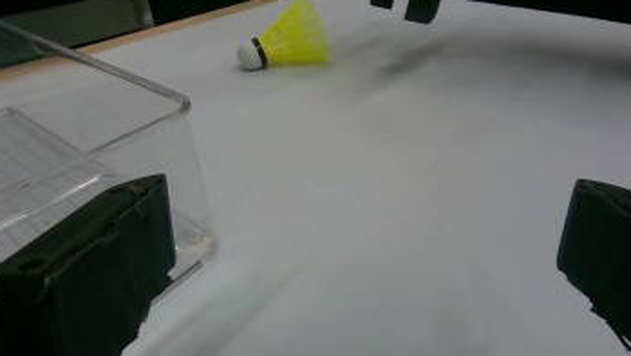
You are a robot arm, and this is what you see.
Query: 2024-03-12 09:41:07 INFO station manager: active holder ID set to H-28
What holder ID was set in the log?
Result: The holder ID was set to H-28.
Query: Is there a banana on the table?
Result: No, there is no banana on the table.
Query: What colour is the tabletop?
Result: White or light grey.
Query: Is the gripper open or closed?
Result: It is open.
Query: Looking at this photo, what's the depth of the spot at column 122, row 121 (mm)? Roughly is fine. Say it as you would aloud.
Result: one hundred ninety-seven millimetres
